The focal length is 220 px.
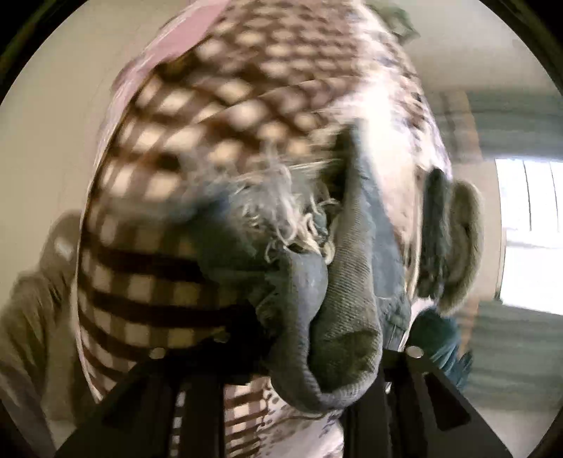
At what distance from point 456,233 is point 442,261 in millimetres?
73

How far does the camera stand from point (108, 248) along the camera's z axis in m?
0.120

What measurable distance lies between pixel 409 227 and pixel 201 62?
49.6 cm

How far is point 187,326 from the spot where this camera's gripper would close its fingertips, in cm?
9.4

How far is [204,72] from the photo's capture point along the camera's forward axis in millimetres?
141

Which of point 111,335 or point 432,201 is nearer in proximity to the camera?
point 111,335

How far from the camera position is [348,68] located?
0.795 feet

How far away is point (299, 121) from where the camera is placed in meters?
0.202

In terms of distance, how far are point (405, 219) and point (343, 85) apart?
0.323 meters

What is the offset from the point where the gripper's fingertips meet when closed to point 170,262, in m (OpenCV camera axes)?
(-0.086, -0.016, 0.021)

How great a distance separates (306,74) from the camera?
0.195m

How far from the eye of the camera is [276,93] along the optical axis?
177 millimetres

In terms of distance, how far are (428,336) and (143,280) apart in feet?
2.625

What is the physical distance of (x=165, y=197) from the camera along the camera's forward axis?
14.3 cm

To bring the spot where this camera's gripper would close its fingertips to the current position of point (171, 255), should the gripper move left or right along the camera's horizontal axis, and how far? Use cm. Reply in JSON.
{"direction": "left", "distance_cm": 8.5}

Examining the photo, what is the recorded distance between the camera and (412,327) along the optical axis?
603 mm

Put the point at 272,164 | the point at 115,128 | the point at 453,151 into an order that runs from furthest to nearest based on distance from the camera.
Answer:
1. the point at 453,151
2. the point at 272,164
3. the point at 115,128

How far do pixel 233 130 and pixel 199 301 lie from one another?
146mm

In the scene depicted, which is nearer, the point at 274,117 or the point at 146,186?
the point at 146,186

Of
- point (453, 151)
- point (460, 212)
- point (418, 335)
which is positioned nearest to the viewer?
point (460, 212)

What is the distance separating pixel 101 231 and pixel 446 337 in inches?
35.98

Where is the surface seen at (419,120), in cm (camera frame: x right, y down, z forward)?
(42.6, -36.7, 49.7)

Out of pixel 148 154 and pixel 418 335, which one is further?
pixel 418 335

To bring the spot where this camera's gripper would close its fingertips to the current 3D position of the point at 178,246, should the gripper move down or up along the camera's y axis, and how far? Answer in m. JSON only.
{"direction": "up", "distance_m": 0.029}

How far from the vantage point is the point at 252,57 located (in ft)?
0.520

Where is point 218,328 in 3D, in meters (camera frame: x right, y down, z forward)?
(-0.057, 0.080, 0.175)

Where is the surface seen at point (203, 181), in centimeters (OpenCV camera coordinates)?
(-5.8, -4.2, 15.0)
